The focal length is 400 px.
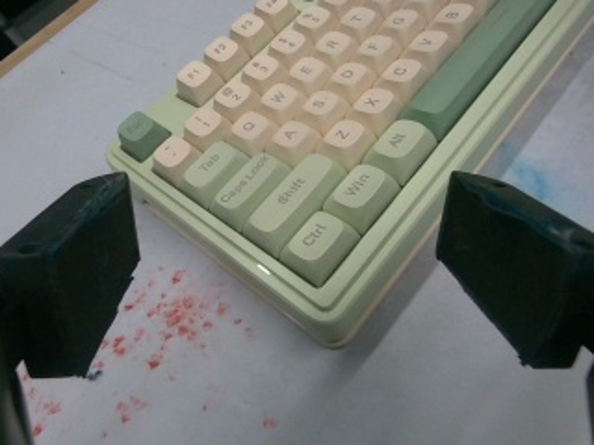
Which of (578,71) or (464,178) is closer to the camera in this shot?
(464,178)

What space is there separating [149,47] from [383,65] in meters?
0.204

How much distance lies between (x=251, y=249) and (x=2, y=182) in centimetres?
21.1

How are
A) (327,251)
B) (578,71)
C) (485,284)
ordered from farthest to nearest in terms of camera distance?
1. (578,71)
2. (327,251)
3. (485,284)

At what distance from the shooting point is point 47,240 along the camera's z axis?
0.069 metres

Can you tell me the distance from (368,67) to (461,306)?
0.332 feet

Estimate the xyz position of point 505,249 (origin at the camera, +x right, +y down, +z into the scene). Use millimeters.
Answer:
(42, 5, 84)

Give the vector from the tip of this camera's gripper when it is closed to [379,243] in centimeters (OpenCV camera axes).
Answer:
(3.0, 1.1, 2.5)

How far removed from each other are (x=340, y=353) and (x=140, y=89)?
8.70 inches

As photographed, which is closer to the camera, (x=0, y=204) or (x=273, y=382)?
(x=273, y=382)

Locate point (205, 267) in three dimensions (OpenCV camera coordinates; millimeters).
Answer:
(-40, 20, 172)

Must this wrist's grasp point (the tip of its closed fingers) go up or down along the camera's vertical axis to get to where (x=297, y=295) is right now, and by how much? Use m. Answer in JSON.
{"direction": "down", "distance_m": 0.028}

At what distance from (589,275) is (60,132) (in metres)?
0.294

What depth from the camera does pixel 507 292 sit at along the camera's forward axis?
0.084m

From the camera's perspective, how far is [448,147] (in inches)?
5.80

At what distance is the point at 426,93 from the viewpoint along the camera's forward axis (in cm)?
15.5

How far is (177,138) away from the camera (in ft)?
0.553

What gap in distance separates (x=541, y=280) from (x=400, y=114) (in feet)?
0.316

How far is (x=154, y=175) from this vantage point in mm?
171

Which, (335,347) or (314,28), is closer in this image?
(335,347)

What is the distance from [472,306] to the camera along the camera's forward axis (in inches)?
5.36

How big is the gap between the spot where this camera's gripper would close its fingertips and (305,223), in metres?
0.030

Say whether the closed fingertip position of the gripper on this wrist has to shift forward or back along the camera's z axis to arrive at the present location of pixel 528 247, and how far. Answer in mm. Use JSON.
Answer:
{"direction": "back", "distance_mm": 29}

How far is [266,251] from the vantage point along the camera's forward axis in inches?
5.56

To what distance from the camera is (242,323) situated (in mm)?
154

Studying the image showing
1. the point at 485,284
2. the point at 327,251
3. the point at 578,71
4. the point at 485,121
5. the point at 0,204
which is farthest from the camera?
the point at 0,204

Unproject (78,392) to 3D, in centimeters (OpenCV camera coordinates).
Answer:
(-8.7, 6.8, 15.4)
